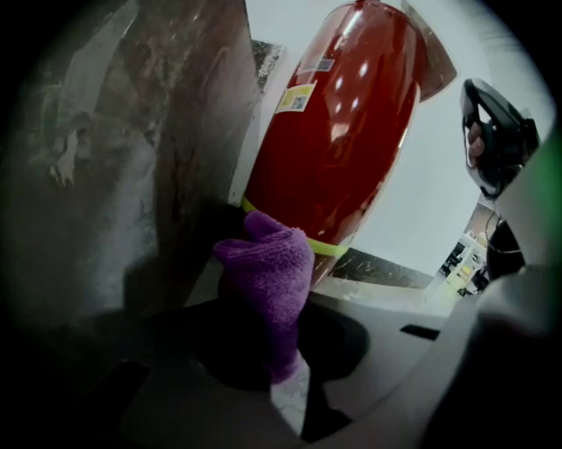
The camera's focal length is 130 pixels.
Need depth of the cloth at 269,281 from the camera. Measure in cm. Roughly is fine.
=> Looks like 7 centimetres.
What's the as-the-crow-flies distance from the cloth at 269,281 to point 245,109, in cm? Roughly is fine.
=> It comes to 17 centimetres.
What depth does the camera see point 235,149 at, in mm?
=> Roughly 150 millimetres.
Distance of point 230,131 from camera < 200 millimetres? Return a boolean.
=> true
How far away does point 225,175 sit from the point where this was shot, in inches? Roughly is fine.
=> Maybe 6 inches.
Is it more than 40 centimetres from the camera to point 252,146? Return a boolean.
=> false
